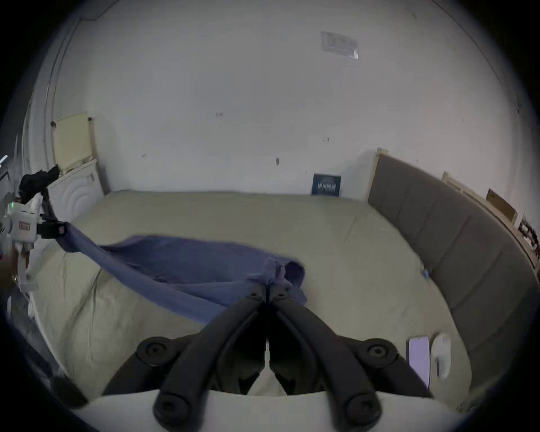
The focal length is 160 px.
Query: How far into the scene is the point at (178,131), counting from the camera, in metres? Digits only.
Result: 0.815
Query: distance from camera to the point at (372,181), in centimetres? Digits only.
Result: 79.7
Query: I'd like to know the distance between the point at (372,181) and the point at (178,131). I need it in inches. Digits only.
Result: 48.2
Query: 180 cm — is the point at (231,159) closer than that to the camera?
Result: yes
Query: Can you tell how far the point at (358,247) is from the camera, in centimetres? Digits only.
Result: 48.0
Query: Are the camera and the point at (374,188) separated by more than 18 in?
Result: yes
